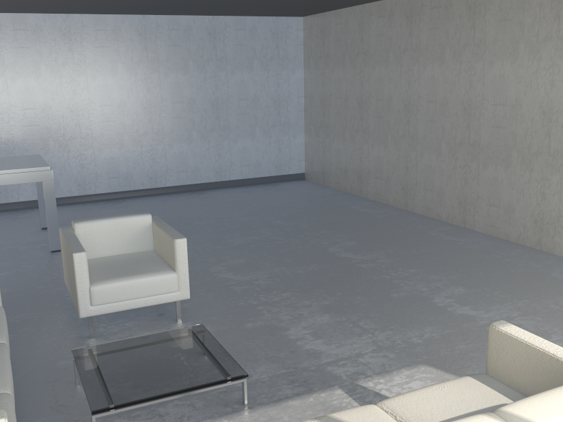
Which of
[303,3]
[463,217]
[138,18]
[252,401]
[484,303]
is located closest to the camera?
[252,401]

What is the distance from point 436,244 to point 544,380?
3620mm

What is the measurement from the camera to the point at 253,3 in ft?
23.9

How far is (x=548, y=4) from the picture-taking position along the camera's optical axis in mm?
5330

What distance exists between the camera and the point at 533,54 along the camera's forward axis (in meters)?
5.53

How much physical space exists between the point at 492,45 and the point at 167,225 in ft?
12.0

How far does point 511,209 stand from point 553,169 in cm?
63

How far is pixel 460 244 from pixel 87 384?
4.07m

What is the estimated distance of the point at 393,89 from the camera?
7.42 m

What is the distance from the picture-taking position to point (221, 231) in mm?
6640

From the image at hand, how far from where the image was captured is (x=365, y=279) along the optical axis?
4.98 m

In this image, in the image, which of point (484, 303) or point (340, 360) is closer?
point (340, 360)

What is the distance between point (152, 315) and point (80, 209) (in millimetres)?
4048

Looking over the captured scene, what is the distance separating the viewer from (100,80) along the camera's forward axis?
8115mm

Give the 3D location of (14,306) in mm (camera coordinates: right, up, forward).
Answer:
(-2031, -724, 4533)

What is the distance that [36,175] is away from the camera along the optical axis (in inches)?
226

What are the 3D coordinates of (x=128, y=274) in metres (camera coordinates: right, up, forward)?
(-1.03, -0.42, 4.02)

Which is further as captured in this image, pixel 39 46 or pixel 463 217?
pixel 39 46

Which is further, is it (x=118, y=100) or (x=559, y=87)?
(x=118, y=100)

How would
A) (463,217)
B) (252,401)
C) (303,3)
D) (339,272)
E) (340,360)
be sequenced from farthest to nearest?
(303,3)
(463,217)
(339,272)
(340,360)
(252,401)

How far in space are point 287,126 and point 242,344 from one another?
6.06m

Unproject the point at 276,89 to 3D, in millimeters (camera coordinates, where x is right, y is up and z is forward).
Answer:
(-81, 1849, 9270)

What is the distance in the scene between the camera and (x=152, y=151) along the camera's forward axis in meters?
8.61
